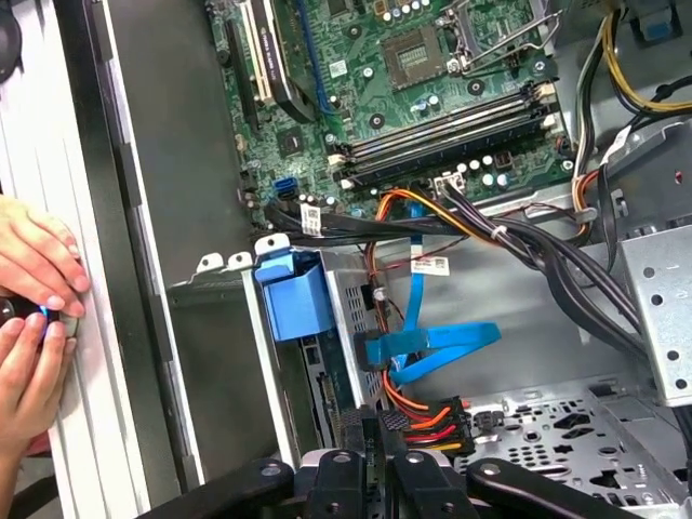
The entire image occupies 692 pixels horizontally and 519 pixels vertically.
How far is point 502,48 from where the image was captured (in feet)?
0.989

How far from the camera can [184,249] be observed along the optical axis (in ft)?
0.787

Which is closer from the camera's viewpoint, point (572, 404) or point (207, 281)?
point (207, 281)

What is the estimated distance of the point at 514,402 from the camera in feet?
1.023

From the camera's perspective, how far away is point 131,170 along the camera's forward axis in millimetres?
208

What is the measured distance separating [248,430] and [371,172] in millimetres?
191

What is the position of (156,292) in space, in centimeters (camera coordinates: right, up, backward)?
(-9.0, -1.3, -20.4)

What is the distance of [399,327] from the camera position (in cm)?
29.7

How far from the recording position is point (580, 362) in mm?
304

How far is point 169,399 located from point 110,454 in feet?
0.968

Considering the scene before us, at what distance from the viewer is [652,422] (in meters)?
0.229

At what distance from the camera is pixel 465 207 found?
10.32 inches

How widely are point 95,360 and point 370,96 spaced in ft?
1.198

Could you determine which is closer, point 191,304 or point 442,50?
point 191,304

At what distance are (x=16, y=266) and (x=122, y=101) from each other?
0.925 ft

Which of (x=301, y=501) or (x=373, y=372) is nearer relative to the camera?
(x=301, y=501)

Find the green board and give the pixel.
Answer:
(433,76)

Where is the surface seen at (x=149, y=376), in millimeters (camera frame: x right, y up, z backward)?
(-90, -51, -197)
